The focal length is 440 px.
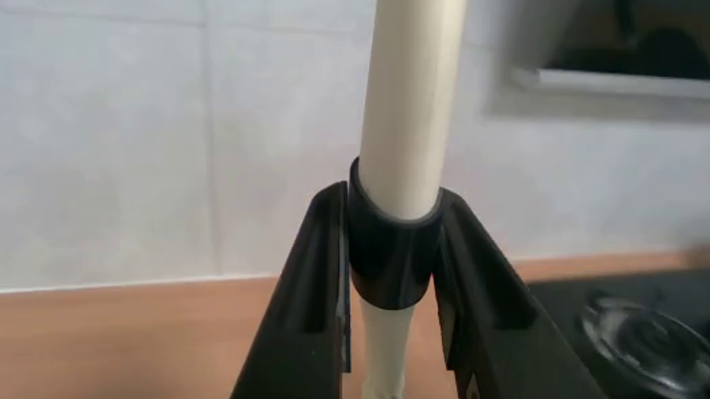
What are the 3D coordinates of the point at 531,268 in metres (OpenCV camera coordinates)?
(0.373, 0.147, 0.923)

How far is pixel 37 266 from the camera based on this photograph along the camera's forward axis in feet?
2.190

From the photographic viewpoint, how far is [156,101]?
23.58 inches

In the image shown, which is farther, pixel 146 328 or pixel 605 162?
pixel 605 162

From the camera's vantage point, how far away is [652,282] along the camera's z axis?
90.4 cm

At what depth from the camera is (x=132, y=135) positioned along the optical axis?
61.1 centimetres

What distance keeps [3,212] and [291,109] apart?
431 millimetres

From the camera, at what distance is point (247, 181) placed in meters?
0.693

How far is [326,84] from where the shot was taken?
65.0 cm

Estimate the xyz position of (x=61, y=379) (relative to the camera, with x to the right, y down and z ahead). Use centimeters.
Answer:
(-35.7, 21.9, 52.1)

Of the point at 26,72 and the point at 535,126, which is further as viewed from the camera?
the point at 535,126

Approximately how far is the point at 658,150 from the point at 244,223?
848 millimetres

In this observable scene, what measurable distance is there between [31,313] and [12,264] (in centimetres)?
10.6

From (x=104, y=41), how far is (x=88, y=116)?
103 millimetres

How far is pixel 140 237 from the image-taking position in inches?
27.30

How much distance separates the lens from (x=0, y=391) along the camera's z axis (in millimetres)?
495

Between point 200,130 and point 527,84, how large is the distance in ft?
1.589

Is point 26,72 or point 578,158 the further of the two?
point 578,158

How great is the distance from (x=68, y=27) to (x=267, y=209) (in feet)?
1.172

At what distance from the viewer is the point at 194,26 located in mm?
567

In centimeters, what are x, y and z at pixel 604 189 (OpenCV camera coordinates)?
(52.9, -2.1, 93.1)
